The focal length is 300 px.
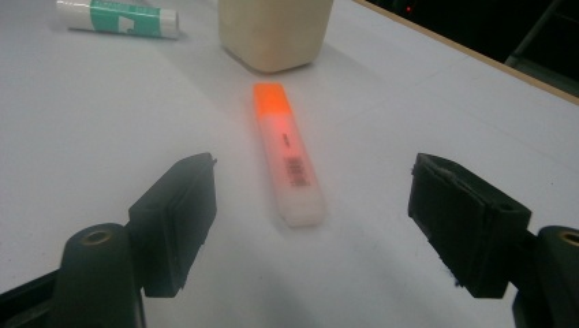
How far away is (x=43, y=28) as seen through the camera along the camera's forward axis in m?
0.26

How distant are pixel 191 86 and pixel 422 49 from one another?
30.0 centimetres

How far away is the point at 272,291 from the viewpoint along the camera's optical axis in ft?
0.44

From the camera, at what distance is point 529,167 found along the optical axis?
0.24 meters

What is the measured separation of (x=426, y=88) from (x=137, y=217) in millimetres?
310

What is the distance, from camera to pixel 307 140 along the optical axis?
0.21 meters

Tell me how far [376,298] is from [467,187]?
0.09 metres

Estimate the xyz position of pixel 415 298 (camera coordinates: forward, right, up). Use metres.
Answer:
(0.142, 0.061, -0.065)

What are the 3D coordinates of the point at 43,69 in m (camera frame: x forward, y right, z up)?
(0.219, -0.183, 0.070)

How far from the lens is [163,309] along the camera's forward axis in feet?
0.40

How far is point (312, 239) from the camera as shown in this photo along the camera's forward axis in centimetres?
15.6

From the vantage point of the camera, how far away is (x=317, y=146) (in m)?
0.21

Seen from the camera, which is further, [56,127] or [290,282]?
[56,127]

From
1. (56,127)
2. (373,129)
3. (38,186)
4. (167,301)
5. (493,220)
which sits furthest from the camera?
(373,129)

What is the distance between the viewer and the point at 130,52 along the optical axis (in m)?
0.26

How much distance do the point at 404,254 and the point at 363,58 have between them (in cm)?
23.9

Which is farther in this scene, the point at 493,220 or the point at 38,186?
the point at 38,186

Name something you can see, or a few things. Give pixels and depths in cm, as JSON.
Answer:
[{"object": "highlighter", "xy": [287, 155], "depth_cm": 17.5}]
